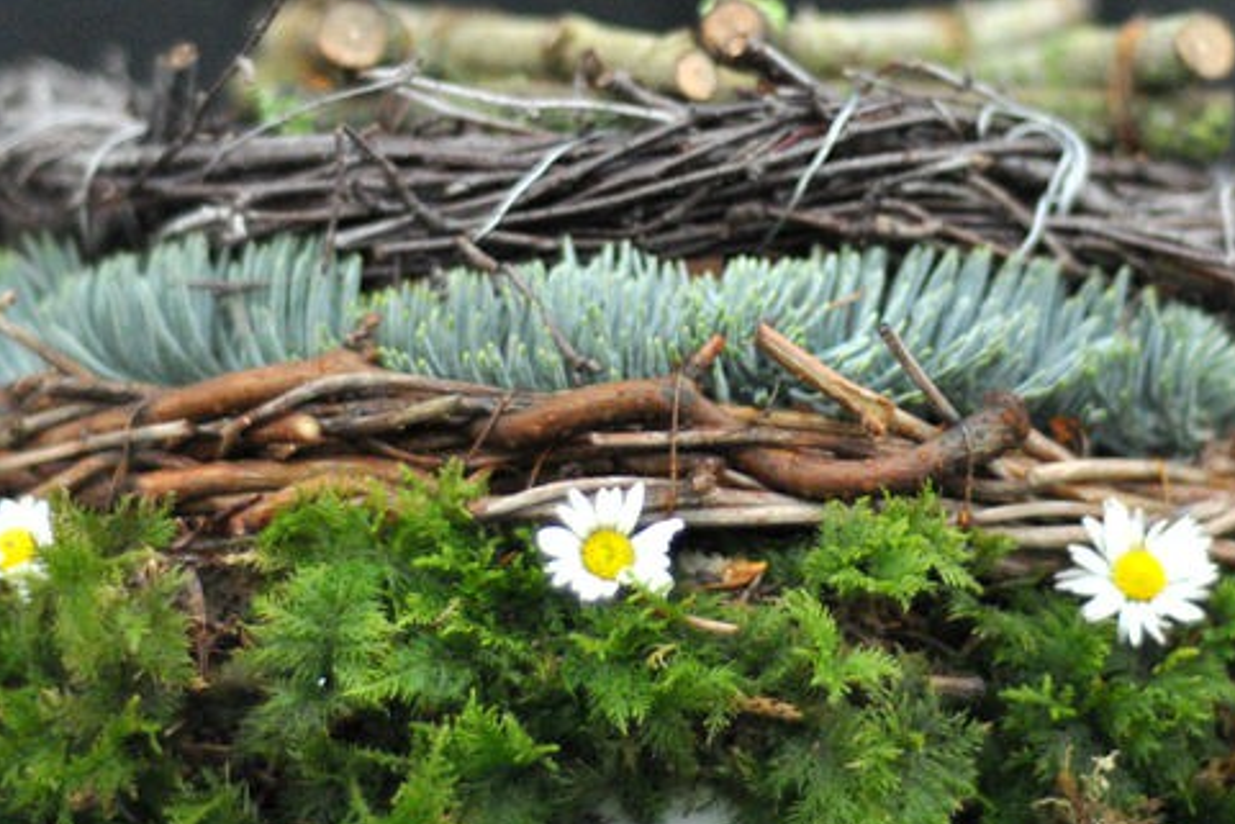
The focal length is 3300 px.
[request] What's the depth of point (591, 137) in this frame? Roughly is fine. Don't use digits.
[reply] Forty-nine centimetres
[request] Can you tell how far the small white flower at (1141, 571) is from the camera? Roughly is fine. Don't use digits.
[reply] Forty-five centimetres
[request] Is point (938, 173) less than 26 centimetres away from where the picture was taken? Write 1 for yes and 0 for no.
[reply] 0
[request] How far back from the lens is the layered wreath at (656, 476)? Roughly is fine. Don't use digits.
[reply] Forty-six centimetres
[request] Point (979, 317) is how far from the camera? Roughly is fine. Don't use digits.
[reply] Forty-eight centimetres
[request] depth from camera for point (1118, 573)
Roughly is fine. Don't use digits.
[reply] Forty-five centimetres
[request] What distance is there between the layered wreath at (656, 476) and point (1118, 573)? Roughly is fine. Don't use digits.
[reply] Seven centimetres
